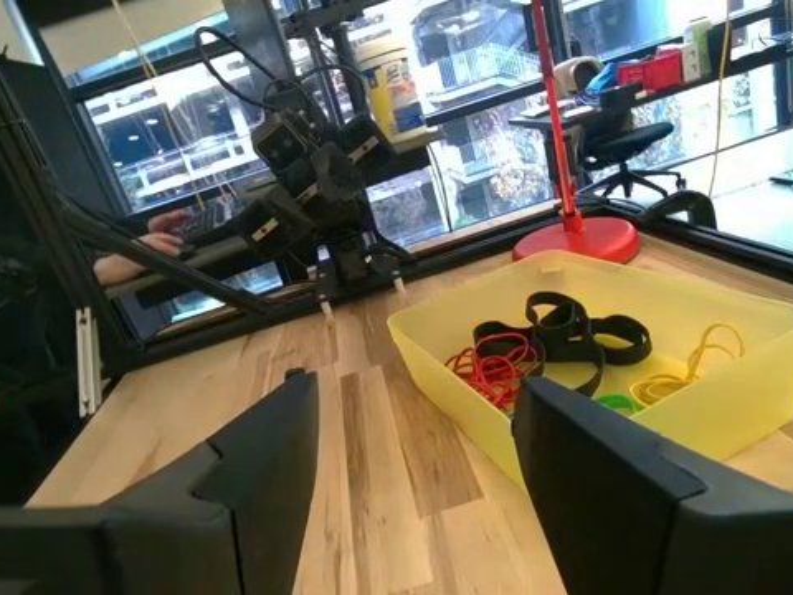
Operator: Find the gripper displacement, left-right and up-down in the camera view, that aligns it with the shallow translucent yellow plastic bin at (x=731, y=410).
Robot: That's 18.4 cm right and 10.3 cm down.
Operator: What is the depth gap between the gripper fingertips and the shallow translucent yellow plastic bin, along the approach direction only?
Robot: Looks like 15.5 cm.
